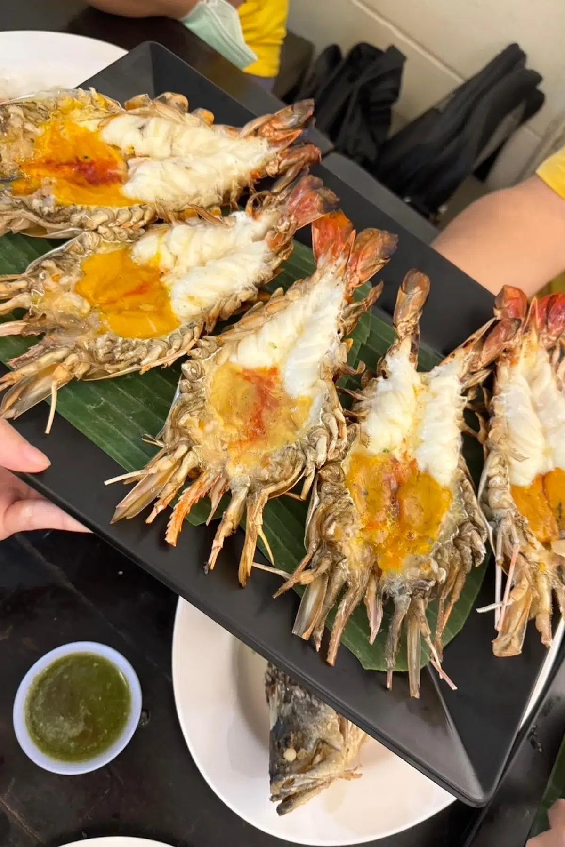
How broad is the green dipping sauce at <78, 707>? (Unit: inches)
2.5 inches
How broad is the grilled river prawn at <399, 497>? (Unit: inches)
3.6 inches
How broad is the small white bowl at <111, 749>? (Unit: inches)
3.0 inches
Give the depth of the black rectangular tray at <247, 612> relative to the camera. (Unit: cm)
37.1 centimetres
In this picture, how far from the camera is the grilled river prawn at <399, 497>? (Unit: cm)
40.1 centimetres
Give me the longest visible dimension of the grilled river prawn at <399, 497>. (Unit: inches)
8.7 inches
